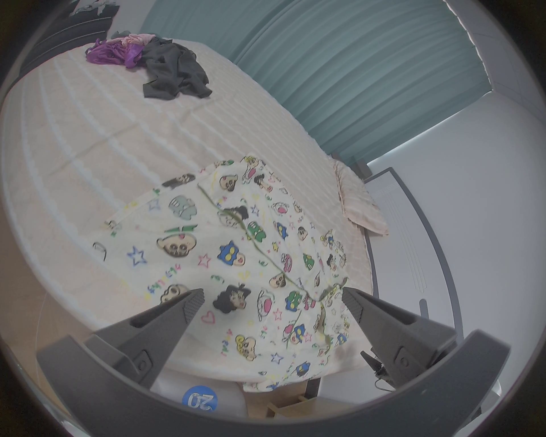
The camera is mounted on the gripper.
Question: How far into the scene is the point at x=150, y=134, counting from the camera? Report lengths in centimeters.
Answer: 22.3

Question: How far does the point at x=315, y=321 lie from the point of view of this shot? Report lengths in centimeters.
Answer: 30.6

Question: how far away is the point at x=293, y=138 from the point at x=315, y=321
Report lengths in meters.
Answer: 0.850

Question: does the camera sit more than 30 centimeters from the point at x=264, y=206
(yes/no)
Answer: Yes.

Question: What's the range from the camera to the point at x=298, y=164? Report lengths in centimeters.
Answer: 65.0

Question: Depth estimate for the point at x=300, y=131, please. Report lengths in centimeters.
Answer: 99.4

